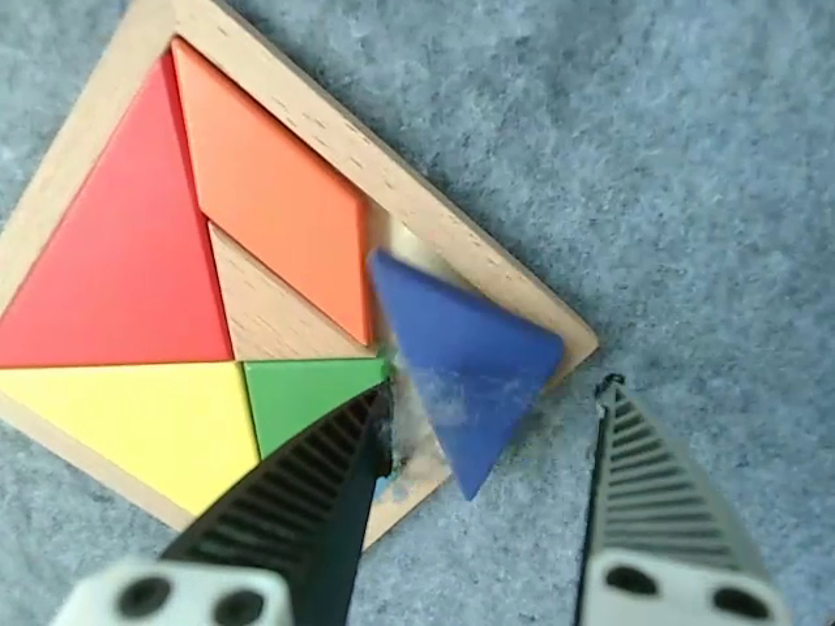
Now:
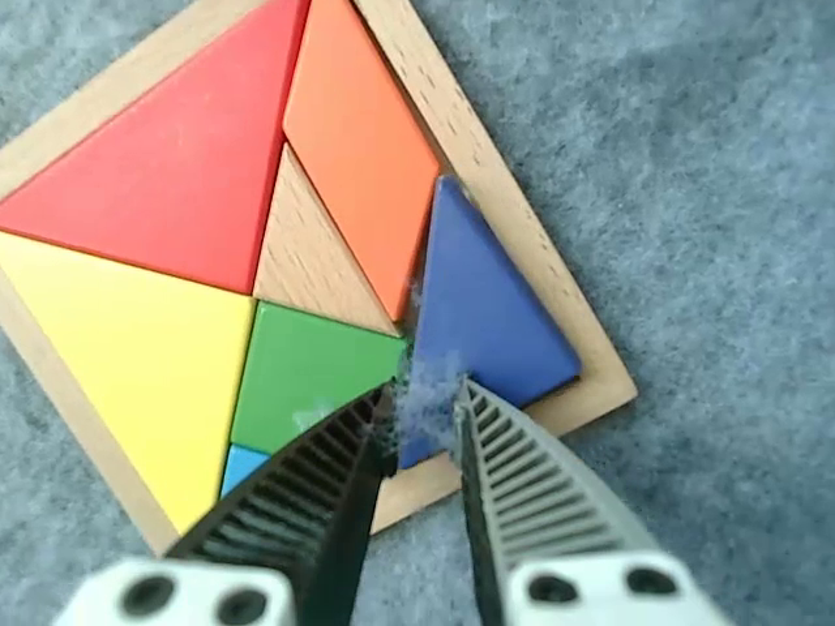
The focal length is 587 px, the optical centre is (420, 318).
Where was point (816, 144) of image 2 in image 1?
[711, 60]
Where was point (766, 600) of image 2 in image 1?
[755, 463]
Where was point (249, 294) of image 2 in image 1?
[232, 359]
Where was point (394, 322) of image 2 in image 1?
[367, 346]
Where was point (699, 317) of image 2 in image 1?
[640, 253]
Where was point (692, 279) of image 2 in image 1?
[624, 222]
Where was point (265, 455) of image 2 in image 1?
hidden
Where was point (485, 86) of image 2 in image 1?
[375, 101]
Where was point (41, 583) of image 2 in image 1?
hidden
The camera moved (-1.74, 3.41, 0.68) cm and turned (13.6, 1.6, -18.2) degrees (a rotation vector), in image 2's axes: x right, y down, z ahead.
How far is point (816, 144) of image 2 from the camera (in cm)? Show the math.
Same point in image 1: (711, 60)
Lens distortion: small
Corrected for the turn = (711, 60) rotated by (-13.6, -1.6, 18.2) degrees = (717, 305)
Disparity in y = 305 − 144 = 161 px
Pixels from centre = 305 − 318 = -13 px
Depth = (focal length × move down − pixels from centre × move ahead) ÷ disparity = (587 × 3.41 − (-13) × 0.68) ÷ 161 = (2001.67 − (-8.84)) ÷ 161 = 2010.51 ÷ 161 = 12.5 cm
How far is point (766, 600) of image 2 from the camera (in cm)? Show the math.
Same point in image 1: (755, 463)
Lens distortion: small
Corrected for the turn = (755, 463) rotated by (-13.6, -1.6, 18.2) degrees = (680, 727)
Disparity in y = 727 − 600 = 127 px
Pixels from centre = 727 − 318 = 409 px
Depth = (focal length × move down − pixels from centre × move ahead) ÷ disparity = (587 × 3.41 − 409 × 0.68) ÷ 127 = (2001.67 − 278.12) ÷ 127 = 1723.55 ÷ 127 = 13.6 cm
